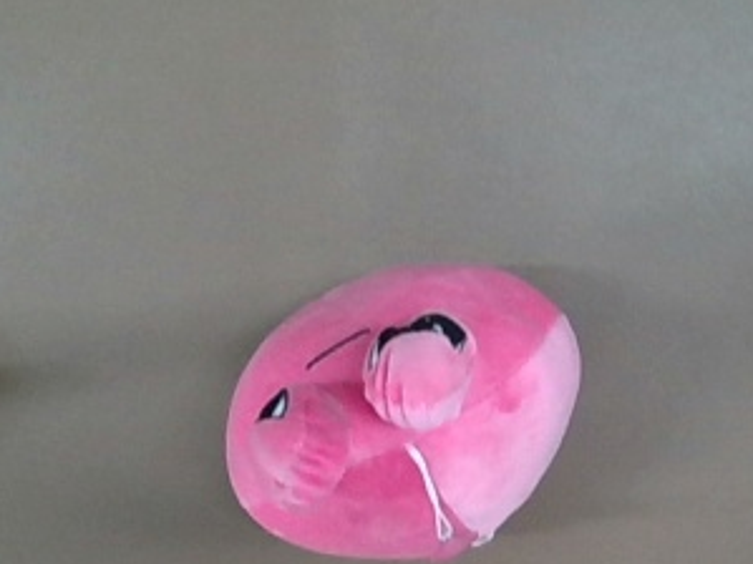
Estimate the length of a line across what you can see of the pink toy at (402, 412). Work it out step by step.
True size ≈ 14.3 cm
Endpoints: (402, 270), (402, 557)
Apparent size = 557 - 270 = 287 px
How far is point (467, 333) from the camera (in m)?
0.409
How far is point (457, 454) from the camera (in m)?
0.437
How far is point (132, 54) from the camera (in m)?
0.540
